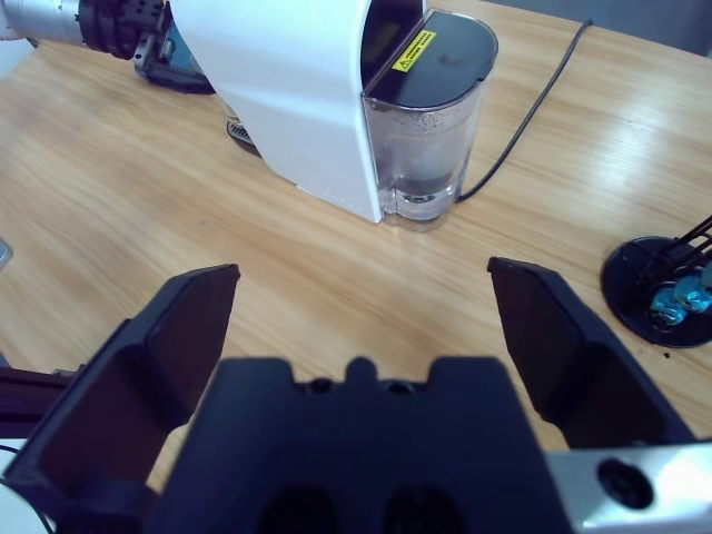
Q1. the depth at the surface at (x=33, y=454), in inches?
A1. Around 2.0in.

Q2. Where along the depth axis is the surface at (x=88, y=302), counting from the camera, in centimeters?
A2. Around 40.7cm.

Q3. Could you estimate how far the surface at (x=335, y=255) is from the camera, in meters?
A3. Around 0.379m.

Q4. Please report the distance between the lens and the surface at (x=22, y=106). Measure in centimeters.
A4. Around 60.2cm.

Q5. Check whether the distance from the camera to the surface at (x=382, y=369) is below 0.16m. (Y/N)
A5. N.

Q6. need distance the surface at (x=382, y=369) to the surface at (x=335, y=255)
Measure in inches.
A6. Around 5.5in.

